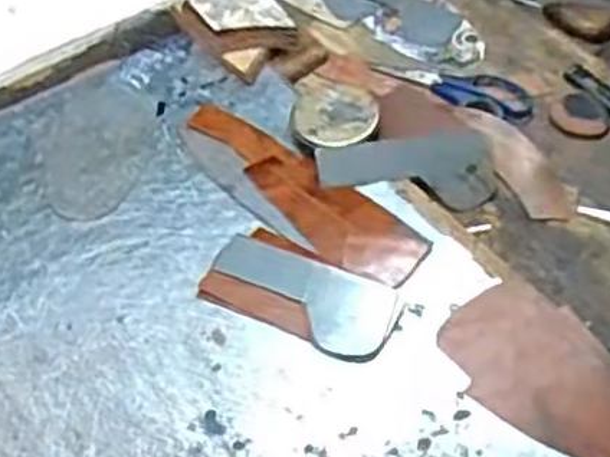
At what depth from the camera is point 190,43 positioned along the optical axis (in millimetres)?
875

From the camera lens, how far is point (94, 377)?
652mm

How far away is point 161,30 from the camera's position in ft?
2.915

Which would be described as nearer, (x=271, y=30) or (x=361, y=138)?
(x=361, y=138)

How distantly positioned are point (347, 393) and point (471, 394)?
0.283 ft

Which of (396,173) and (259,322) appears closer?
(259,322)

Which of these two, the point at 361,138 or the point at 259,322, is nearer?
the point at 259,322

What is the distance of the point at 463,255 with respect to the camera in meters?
0.702

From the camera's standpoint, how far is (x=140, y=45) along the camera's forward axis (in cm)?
87.8

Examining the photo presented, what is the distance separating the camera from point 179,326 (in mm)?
677

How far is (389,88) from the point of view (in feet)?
2.800

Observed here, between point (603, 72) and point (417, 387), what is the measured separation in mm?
413

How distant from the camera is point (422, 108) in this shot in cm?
82.1

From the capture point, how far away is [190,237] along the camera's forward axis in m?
0.731

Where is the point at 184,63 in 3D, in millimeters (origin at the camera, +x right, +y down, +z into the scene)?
(-114, -156, 862)

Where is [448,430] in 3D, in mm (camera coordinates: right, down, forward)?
(97, 137, 613)

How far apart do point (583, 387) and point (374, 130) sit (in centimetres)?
28.2

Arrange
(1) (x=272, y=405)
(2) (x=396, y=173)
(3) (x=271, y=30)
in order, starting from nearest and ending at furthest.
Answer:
(1) (x=272, y=405) < (2) (x=396, y=173) < (3) (x=271, y=30)

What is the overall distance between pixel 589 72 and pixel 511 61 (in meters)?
0.074

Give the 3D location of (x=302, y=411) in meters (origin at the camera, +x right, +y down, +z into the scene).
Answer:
(-0.001, 0.127, 0.630)

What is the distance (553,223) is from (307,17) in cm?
34.2

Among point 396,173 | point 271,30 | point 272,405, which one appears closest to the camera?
point 272,405
